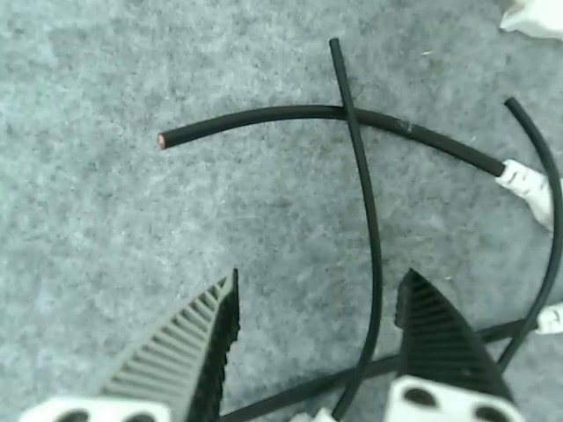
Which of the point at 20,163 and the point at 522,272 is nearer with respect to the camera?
the point at 20,163

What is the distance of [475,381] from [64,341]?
0.406 feet

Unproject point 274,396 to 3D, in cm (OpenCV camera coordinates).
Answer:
(-0.2, 6.6, 14.1)

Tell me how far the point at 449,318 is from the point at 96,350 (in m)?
0.112

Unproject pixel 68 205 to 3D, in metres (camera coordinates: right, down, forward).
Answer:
(-0.070, -0.002, 0.131)

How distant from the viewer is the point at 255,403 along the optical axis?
140 mm

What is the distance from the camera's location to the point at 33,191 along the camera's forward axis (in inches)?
5.09

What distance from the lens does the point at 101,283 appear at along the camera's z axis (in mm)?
134

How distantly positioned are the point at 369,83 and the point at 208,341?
0.339 ft

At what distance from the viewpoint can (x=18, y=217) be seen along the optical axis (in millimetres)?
129

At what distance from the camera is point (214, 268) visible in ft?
0.455

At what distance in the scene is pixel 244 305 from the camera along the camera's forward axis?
0.141 meters

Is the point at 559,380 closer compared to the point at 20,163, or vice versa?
the point at 20,163

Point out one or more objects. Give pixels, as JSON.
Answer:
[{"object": "black cord", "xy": [372, 229]}]

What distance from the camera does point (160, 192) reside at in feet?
0.442

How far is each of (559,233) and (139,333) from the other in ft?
0.512

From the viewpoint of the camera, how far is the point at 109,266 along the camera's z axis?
5.28 inches
